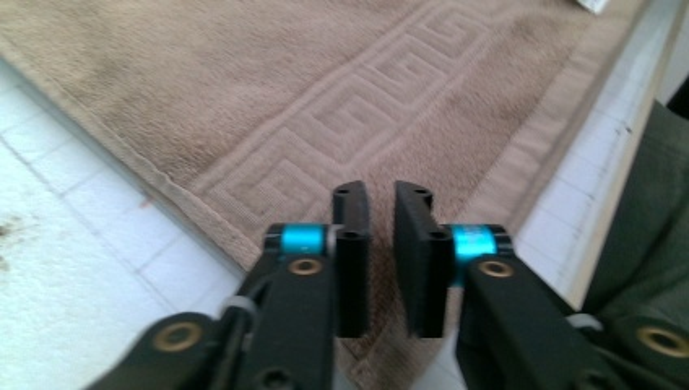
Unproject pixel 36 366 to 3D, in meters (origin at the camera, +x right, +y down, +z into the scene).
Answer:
(-0.089, 0.050, 0.102)

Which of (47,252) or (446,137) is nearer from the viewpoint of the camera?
(47,252)

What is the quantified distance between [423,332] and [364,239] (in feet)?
0.086

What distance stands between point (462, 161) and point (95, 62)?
0.176 meters

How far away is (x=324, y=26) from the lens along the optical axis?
189 millimetres

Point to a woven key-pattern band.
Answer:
[325,122]

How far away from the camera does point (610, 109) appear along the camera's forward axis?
184 millimetres

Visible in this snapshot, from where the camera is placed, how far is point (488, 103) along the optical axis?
6.88 inches

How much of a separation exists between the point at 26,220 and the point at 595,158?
0.778ft

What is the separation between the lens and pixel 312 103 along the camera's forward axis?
163mm

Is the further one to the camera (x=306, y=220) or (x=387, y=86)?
(x=387, y=86)

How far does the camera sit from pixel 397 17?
197mm

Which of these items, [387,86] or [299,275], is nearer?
[299,275]

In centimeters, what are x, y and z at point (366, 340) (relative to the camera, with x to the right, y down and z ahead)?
(0.6, 4.3, 10.5)

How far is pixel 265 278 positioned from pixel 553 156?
0.149 m

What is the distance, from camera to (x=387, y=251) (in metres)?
0.111

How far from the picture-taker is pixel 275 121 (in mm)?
157

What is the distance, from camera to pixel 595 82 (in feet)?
0.634
